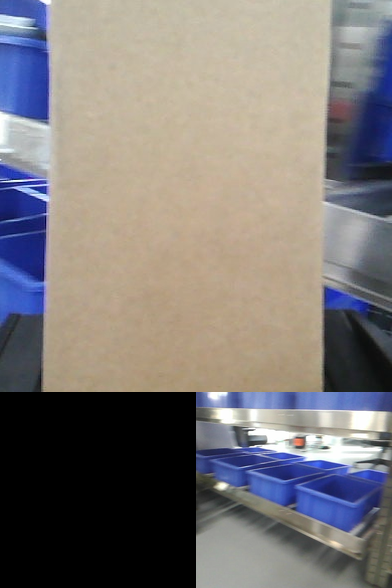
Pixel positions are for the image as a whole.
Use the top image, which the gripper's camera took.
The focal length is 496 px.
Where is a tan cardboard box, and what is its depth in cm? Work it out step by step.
Position in the image: (185, 226)
Edges: (49, 222), (321, 227)
Size in the image = √((321 − 49)² + (227 − 222)²) = 272 px
Real size ≈ 4.6 cm
Distance from the camera = focal length × real size ÷ size in the image = 496 × 4.6 ÷ 272 = 8.4 cm
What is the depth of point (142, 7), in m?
0.08
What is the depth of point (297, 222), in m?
0.08
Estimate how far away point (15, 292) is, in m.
1.18
